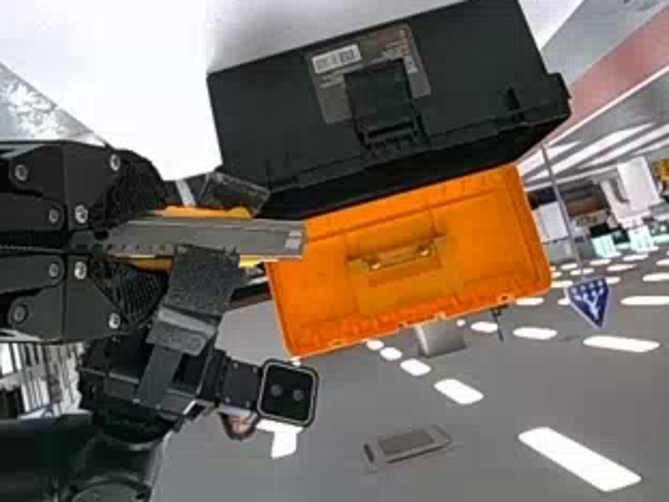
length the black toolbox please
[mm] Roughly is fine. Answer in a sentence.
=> The true length of the black toolbox, not its pixel size, is 324 millimetres.
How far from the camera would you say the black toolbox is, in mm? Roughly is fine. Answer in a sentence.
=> The z-distance from the camera to the black toolbox is 449 millimetres.
